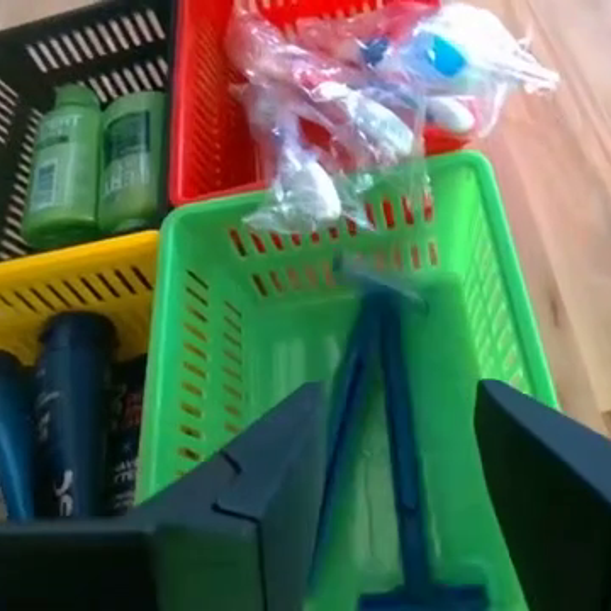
the slim blue stick at x=404, y=445 approach depth from the fingertips: 6.2 cm
the slim blue stick at x=404, y=445 up/down from approach axis (gripper frame): down: 5.5 cm
